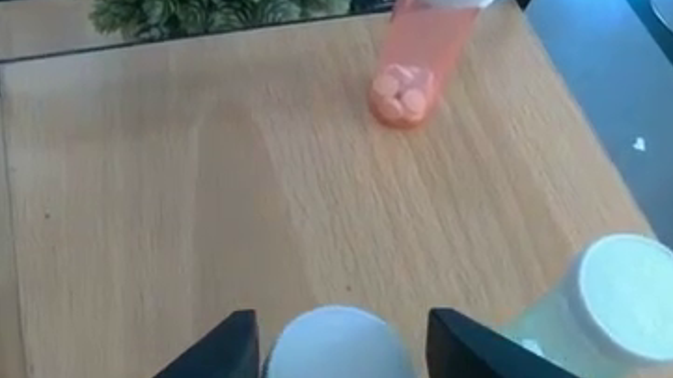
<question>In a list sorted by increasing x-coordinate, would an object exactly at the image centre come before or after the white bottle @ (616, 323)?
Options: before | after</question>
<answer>before</answer>
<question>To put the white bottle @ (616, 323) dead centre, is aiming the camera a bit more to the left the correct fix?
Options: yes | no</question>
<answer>no</answer>
